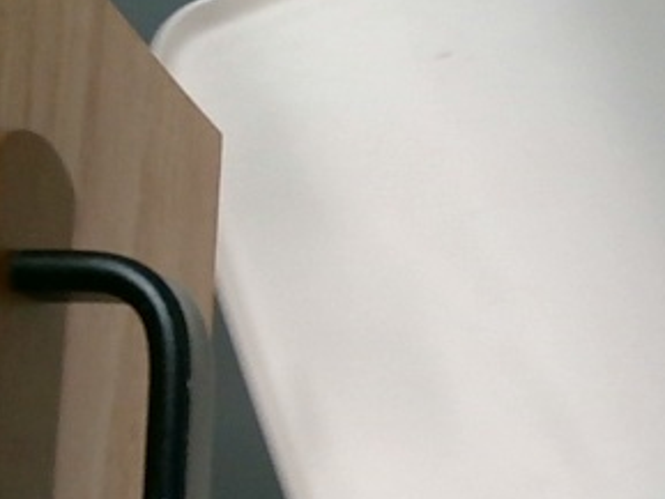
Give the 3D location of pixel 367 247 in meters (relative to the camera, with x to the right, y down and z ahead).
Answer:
(0.017, -0.001, 0.426)

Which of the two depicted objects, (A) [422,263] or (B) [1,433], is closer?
(B) [1,433]

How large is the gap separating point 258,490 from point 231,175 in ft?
0.499

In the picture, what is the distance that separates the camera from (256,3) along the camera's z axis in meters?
0.467

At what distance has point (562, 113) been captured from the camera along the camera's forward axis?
421 millimetres

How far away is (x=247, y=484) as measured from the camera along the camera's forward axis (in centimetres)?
41.2

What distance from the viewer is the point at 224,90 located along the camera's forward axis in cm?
46.0

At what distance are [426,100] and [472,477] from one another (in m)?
0.182

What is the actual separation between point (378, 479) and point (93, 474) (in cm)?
22.9

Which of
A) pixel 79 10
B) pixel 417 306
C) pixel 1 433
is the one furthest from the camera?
pixel 417 306

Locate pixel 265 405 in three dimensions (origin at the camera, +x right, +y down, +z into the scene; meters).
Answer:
(-0.030, 0.073, 0.419)

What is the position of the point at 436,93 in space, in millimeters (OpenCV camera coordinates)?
(51, -76, 437)

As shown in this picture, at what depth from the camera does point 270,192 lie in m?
0.442

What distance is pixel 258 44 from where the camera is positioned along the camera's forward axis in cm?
46.1

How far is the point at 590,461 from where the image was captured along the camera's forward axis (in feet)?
1.249

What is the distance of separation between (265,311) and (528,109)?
158 mm

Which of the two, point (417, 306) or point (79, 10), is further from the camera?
point (417, 306)

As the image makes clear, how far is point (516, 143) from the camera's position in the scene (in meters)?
0.422

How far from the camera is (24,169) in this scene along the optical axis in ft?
0.581

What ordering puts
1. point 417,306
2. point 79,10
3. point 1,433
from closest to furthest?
point 1,433 < point 79,10 < point 417,306

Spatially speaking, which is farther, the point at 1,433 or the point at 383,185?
the point at 383,185

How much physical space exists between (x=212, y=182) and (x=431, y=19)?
0.681 ft

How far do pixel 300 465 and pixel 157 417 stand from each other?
270 mm
